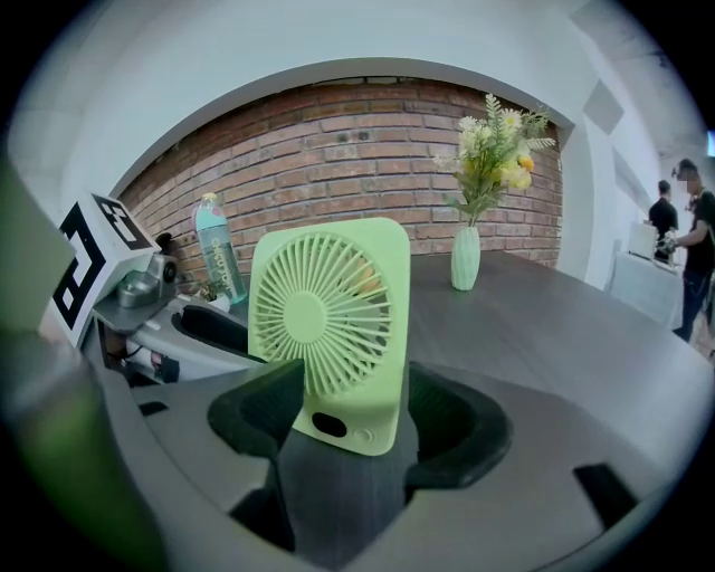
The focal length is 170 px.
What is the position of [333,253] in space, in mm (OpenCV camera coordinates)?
(-12, -17, 99)

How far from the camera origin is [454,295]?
0.299 metres

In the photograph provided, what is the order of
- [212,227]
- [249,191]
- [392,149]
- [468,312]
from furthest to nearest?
[249,191] > [392,149] > [212,227] > [468,312]

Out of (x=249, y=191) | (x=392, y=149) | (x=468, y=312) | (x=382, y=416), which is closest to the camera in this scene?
(x=382, y=416)

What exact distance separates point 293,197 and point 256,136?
29.6 centimetres

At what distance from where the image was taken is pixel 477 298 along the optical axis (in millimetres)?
275

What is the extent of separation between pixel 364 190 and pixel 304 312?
552mm

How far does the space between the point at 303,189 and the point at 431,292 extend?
0.528 meters

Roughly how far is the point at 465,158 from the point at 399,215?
36.1 cm

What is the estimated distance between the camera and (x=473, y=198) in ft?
0.808

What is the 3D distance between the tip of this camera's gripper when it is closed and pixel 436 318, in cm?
18.8

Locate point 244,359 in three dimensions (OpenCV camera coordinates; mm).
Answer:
(-74, 52, 96)

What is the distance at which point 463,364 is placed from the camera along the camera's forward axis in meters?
0.153

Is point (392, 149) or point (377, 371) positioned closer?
point (377, 371)

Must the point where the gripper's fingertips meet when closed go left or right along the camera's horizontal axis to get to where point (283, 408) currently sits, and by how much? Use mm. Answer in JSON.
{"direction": "left", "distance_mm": 27}

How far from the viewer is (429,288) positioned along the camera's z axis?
341 mm

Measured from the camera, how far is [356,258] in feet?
0.313

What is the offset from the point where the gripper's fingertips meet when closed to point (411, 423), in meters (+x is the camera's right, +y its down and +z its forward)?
(0.053, 0.062, 0.002)

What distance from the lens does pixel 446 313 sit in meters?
0.249

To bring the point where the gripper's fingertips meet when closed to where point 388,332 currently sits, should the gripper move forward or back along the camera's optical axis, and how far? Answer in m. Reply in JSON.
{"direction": "back", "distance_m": 0.018}

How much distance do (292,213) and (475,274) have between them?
0.587 meters

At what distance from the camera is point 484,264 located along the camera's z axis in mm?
448

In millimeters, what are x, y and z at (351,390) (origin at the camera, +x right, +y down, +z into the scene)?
(-2, 64, 89)

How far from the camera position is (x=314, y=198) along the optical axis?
548mm

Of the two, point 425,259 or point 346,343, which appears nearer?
point 346,343

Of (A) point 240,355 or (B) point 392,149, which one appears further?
(B) point 392,149

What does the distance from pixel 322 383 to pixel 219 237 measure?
0.400m
